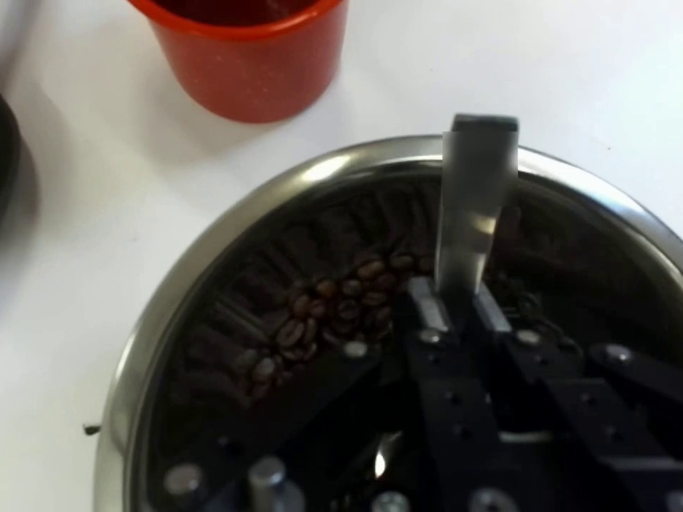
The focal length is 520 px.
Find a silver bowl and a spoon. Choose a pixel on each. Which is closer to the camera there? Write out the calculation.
Silver bowl: pixel (322, 169), depth ≈ 17.5 cm
Spoon: pixel (469, 227), depth ≈ 14.2 cm
Depths: 14.2 < 17.5
Answer: spoon
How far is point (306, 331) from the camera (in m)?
0.208
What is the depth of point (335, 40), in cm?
21.1
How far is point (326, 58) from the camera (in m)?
0.213
